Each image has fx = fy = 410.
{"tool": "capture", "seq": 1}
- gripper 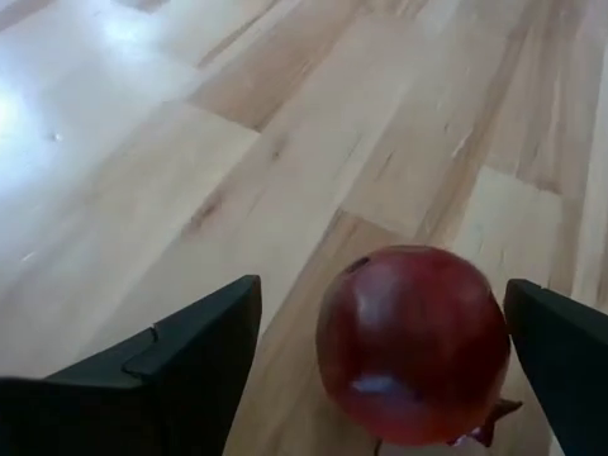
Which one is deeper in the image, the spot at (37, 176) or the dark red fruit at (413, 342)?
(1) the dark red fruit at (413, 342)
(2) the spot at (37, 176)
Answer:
2
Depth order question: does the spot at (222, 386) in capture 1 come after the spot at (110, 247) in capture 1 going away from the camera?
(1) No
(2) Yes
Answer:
1
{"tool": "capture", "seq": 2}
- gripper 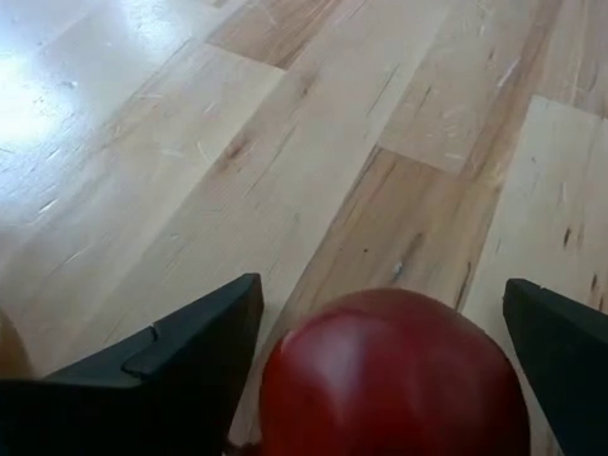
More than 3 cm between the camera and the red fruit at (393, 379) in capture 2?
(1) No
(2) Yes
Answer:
2
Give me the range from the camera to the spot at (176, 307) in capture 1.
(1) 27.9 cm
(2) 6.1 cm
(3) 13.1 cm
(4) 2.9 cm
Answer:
3
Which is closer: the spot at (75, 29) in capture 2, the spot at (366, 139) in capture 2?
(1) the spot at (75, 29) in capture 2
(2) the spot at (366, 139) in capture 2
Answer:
2
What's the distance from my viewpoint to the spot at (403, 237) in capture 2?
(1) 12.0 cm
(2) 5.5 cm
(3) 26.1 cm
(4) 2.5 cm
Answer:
1
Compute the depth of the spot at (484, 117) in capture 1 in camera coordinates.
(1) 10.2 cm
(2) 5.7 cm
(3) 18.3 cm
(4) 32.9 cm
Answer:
3
